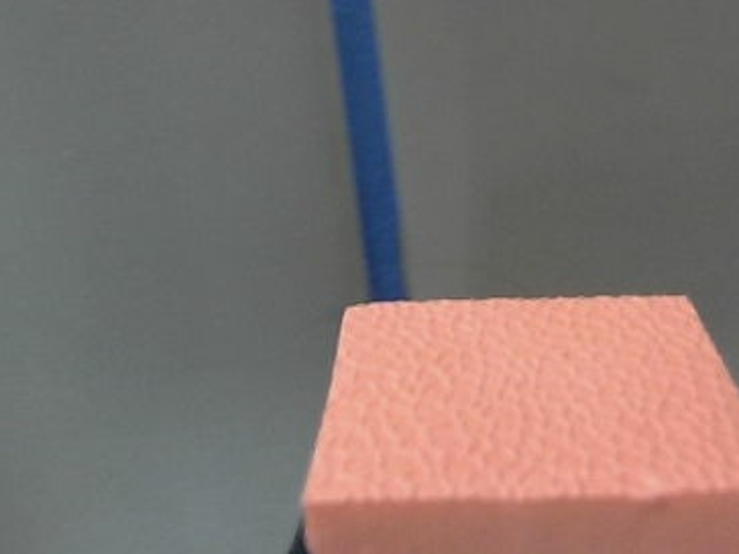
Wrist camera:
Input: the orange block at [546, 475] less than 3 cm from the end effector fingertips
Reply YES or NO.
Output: NO
